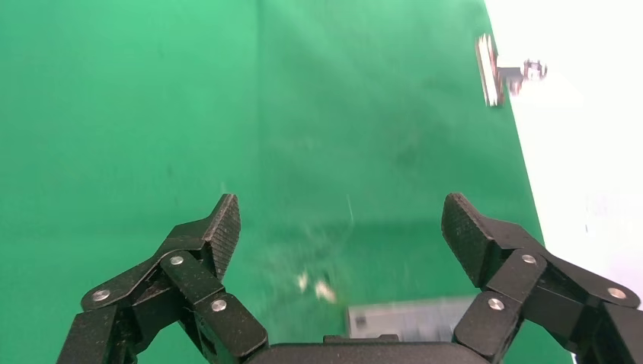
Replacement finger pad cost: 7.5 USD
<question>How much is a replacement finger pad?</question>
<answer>A replacement finger pad costs 7.5 USD.</answer>
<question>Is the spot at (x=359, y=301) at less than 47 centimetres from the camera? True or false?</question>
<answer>True.</answer>
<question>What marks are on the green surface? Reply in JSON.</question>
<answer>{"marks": "pale scuffs and smudges"}</answer>
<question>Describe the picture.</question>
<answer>A black two-fingered gripper is open above a scuffed green surface, with a shiny metal clip-like object at its edge beside a bright white area and a pale greyish object partly hidden behind the gripper.</answer>
